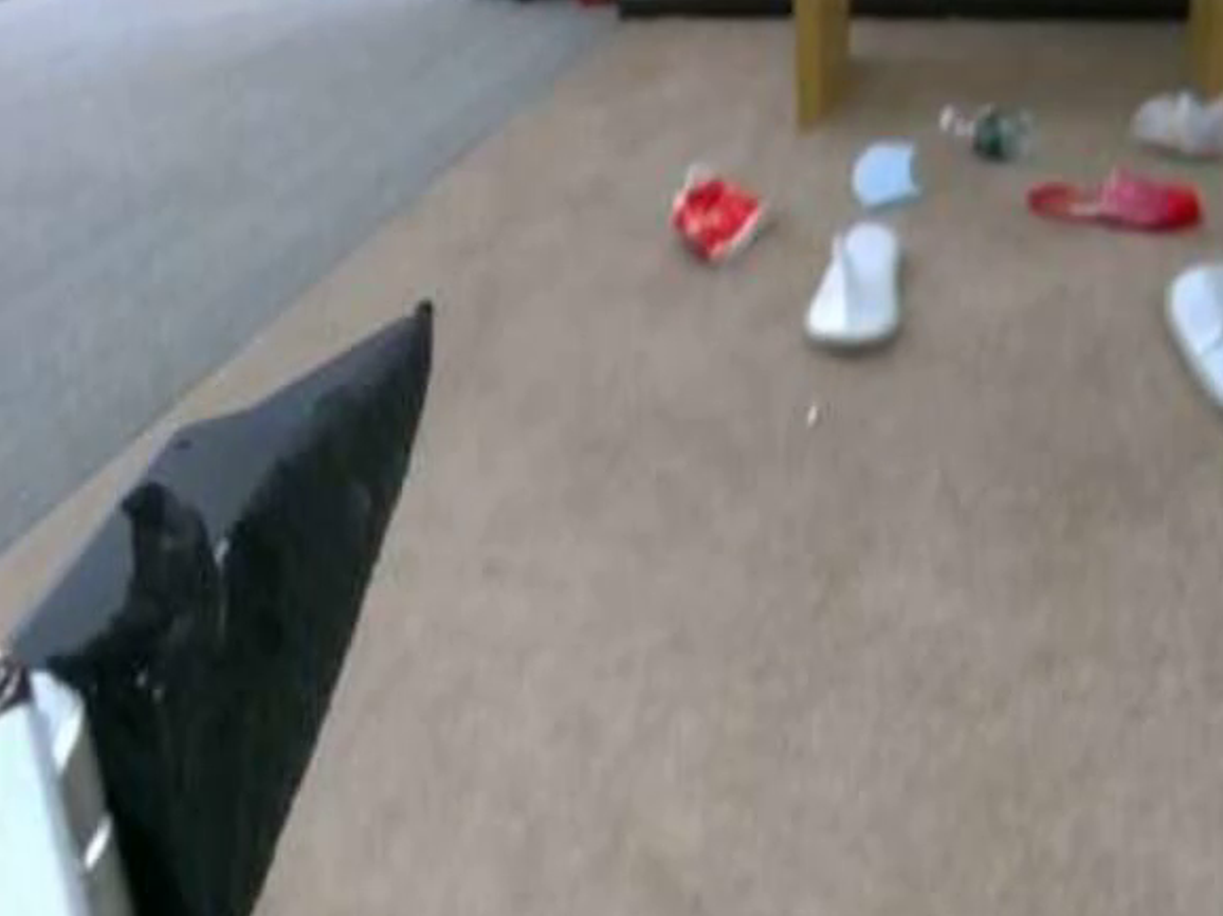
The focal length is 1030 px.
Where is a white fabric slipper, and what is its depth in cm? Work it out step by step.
Pixel: (853, 312)
Opposite edges: (820, 285), (898, 287)
Size in the image = sqrt((898 - 820)^2 + (287 - 285)^2) = 78 px
Physical size: about 9.0 cm
Distance = focal length * physical size / size in the image = 1030 * 9.0 / 78 = 118.8 cm
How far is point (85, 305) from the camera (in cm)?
136.1
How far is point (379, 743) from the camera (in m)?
0.741
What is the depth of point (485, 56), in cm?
222.7
